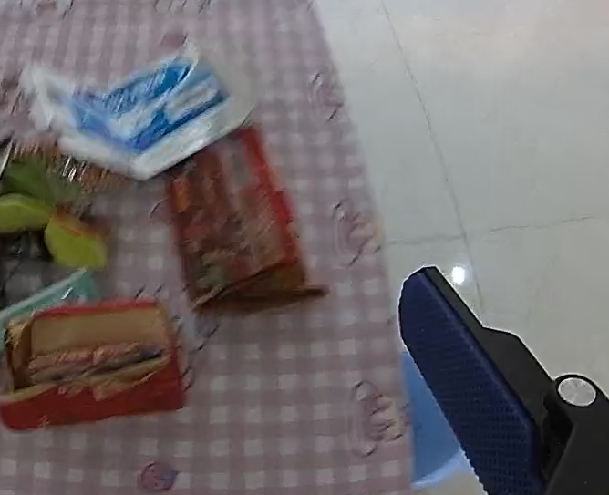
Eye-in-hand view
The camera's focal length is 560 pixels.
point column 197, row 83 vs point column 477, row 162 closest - Point column 197, row 83
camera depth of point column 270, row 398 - 15.6 inches
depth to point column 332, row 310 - 17.1 inches
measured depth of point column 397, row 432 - 15.8 inches
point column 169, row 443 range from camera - 14.6 inches
